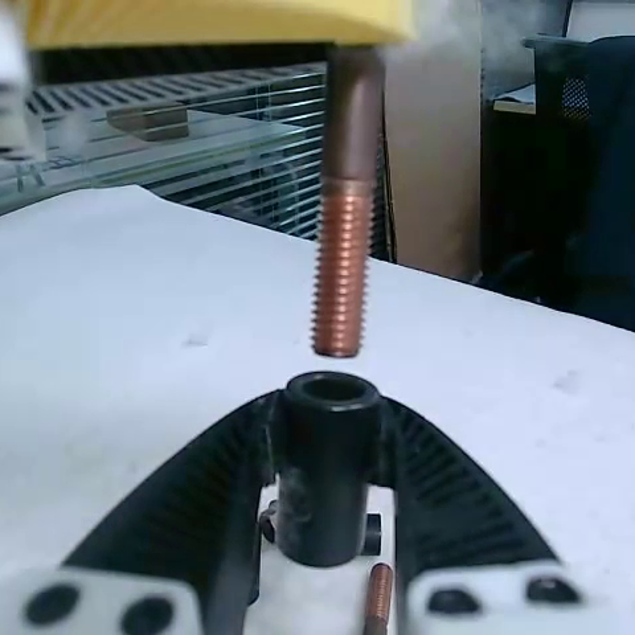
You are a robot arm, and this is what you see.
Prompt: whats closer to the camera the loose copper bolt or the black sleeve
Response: The black sleeve.

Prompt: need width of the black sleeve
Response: 2.1 cm.

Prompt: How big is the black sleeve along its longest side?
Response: 4.2 cm.

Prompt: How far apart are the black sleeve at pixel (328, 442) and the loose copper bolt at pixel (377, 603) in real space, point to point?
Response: 12.7 cm.

